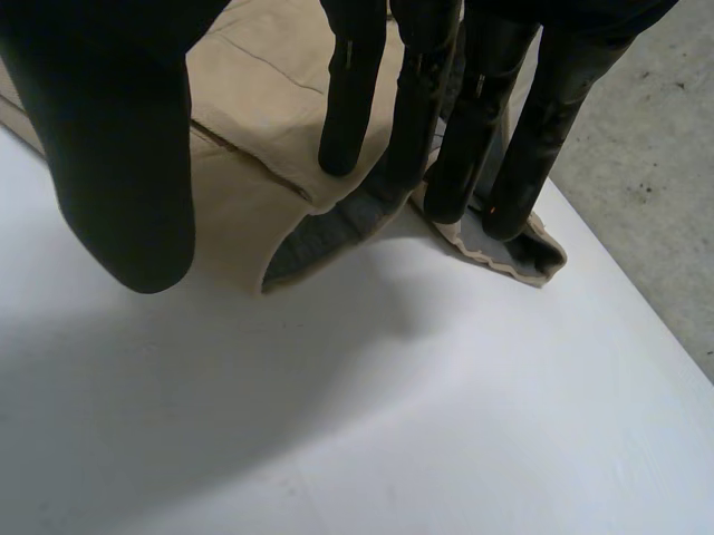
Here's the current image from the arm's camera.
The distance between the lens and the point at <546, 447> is 18.9 centimetres.
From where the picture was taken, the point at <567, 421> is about 20.9 centimetres away.
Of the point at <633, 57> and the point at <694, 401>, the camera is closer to the point at <694, 401>.
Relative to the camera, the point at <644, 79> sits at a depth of 50.9 centimetres.
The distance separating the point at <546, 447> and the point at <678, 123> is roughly 47.7 centimetres.
